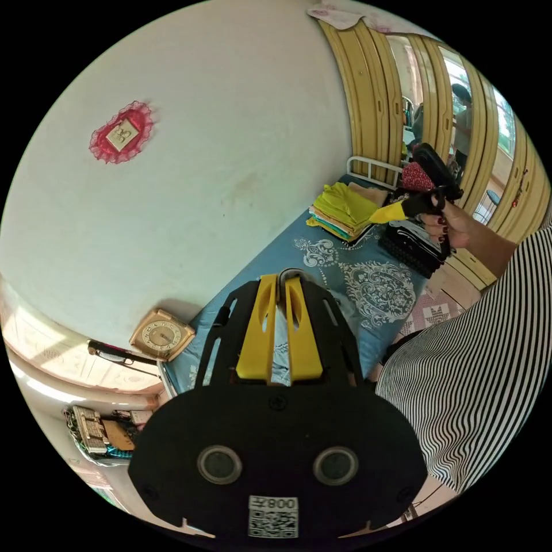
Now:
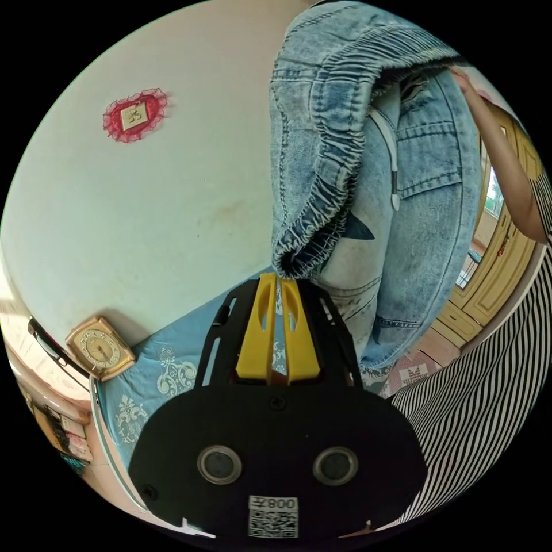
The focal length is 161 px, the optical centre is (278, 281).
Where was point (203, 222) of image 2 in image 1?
[225, 202]
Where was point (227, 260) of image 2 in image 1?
[254, 227]
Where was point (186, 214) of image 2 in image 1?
[208, 200]
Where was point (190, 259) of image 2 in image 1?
[222, 236]
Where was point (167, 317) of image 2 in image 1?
[213, 290]
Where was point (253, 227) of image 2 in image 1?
[270, 192]
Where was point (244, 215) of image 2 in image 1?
[259, 184]
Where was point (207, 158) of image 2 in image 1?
[211, 144]
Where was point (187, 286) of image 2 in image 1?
[224, 259]
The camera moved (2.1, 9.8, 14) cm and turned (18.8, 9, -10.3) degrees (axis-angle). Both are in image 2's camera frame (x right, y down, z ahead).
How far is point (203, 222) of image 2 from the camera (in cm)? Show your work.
In image 1: (225, 202)
Lens distortion: too large to triangulate
Depth ≈ 90.3 cm
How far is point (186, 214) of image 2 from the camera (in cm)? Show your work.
In image 1: (208, 200)
Lens distortion: too large to triangulate
Depth ≈ 80.8 cm
